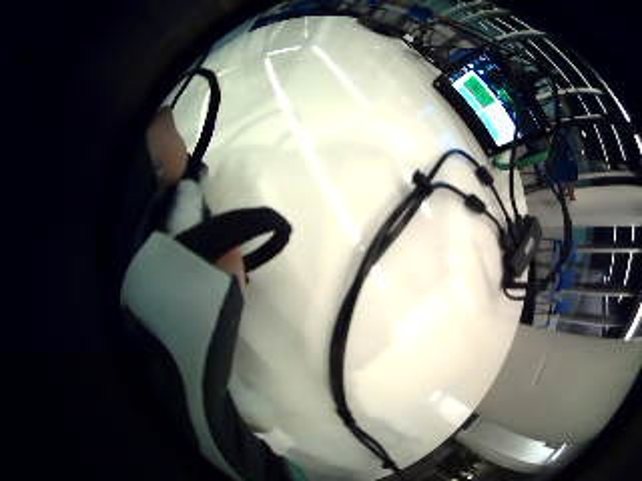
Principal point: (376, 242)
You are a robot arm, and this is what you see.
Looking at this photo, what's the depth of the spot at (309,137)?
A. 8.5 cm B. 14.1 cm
A. 8.5 cm
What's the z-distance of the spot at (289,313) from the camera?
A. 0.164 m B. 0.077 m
B. 0.077 m
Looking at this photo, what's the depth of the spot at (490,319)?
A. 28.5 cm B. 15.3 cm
B. 15.3 cm
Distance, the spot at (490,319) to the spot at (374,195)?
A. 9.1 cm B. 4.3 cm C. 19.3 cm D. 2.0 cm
C. 19.3 cm
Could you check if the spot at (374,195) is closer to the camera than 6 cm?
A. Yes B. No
B. No
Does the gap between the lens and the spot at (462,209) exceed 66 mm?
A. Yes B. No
A. Yes
